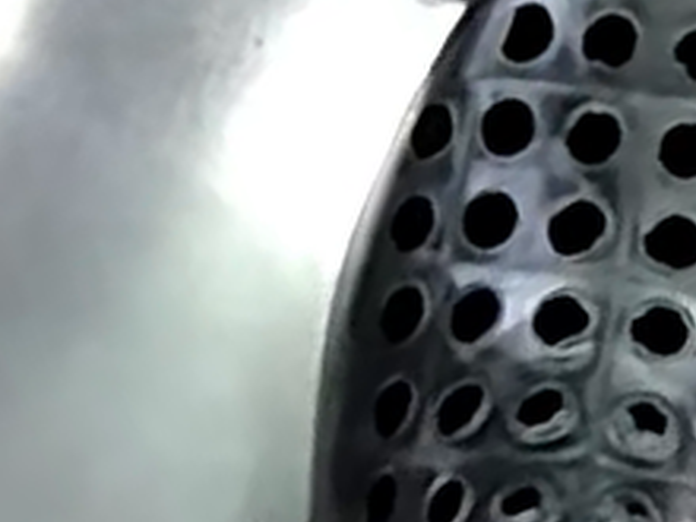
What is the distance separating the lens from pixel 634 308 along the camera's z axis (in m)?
0.294

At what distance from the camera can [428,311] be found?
1.029 ft

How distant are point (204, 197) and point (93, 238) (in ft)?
0.097

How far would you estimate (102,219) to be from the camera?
0.467 metres

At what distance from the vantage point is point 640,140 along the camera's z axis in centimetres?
30.3

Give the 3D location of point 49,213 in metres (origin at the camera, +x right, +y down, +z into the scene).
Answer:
(-0.074, -0.012, 0.468)

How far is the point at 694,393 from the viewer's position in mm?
289

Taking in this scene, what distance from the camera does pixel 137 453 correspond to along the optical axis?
44.6cm

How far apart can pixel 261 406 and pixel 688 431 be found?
175 mm

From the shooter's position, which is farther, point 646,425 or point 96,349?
point 96,349

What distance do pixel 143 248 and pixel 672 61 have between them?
0.191 meters

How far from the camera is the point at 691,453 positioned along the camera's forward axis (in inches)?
11.22

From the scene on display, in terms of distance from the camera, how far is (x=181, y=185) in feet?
1.526

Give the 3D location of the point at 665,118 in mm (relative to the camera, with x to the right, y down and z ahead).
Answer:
(52, -23, 303)

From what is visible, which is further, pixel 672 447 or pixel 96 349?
pixel 96 349

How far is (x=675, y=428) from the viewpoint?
286 millimetres

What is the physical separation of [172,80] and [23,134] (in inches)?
1.60

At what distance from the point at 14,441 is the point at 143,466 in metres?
0.033

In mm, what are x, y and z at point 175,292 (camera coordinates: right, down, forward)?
(-42, 8, 458)

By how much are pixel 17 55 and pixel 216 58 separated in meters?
0.052
